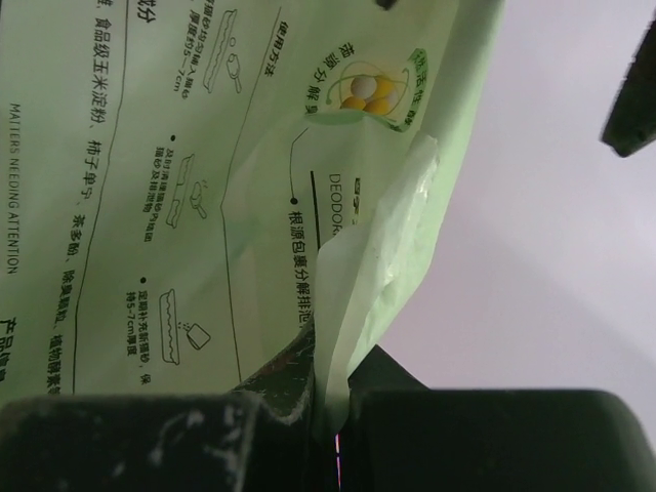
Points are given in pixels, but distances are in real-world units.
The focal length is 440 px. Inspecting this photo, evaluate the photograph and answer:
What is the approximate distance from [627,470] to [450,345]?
755mm

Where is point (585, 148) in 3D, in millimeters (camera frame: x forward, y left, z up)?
(648, -389, 148)

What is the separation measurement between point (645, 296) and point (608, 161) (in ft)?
0.826

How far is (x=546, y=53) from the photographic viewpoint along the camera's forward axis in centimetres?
60.5

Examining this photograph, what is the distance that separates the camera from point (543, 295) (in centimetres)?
71.7

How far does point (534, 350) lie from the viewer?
2.452 feet

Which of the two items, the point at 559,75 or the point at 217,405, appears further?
the point at 559,75

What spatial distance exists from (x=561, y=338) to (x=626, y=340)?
12.2 cm

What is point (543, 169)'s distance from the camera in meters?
0.655

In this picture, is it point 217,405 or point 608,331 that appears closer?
point 217,405

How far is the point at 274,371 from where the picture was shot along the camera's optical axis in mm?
88

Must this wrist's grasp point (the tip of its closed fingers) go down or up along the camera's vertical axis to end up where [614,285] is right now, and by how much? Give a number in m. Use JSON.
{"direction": "down", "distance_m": 0.045}

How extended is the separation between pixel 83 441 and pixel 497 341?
0.789 metres

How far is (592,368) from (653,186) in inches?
12.92

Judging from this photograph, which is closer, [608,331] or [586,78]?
[586,78]

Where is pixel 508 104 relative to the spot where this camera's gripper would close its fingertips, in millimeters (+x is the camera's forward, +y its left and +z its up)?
(476, -258, 226)

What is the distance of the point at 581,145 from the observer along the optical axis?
646 millimetres

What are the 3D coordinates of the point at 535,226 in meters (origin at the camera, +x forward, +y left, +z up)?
(0.682, -0.327, 0.031)

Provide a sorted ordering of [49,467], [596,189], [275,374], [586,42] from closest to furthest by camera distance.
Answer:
[49,467] → [275,374] → [586,42] → [596,189]

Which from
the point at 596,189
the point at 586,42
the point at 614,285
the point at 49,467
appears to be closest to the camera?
the point at 49,467

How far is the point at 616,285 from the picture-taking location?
71.5cm

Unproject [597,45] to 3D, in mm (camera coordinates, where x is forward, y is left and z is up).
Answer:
(604, -380, 283)

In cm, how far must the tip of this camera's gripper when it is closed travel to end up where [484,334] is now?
65.8

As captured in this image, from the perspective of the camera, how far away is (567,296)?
0.719 metres

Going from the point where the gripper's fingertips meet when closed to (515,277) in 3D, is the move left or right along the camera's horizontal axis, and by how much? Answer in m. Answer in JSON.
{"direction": "right", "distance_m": 0.302}

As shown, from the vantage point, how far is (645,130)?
4.90 inches
